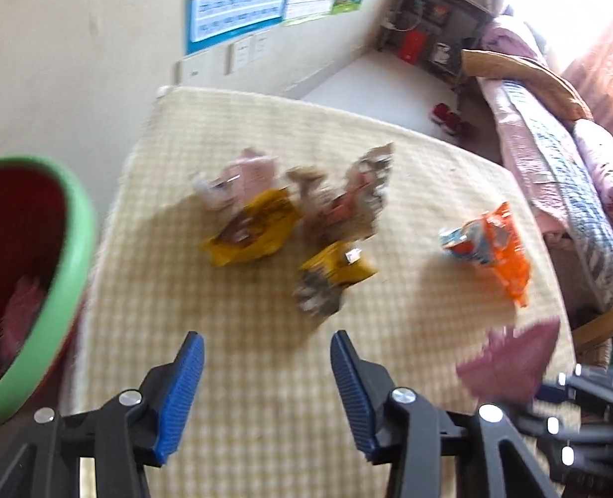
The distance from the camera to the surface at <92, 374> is 145 mm.
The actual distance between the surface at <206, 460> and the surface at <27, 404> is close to 117 mm.
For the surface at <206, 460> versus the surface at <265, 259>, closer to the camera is the surface at <206, 460>.
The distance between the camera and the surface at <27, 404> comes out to 105 mm.
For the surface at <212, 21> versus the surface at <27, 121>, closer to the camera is the surface at <27, 121>.
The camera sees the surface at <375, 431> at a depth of 66 mm.
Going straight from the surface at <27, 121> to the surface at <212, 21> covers 411 mm.
